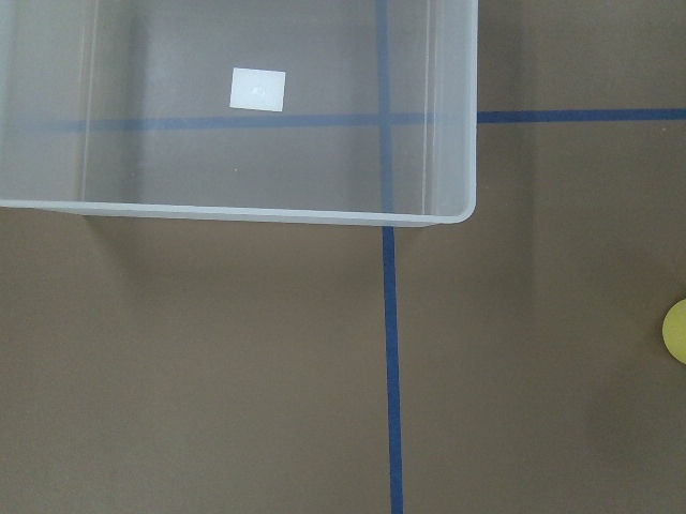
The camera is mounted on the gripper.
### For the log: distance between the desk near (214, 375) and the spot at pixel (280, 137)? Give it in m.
0.208 metres

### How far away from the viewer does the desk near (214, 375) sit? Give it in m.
0.416 metres

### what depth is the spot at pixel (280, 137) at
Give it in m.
0.425 metres

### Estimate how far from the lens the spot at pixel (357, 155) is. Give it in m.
0.425 metres

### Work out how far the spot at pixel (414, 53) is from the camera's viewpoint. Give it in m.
0.429 metres

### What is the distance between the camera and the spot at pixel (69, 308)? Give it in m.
0.417 metres

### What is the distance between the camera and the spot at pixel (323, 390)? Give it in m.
0.416 metres

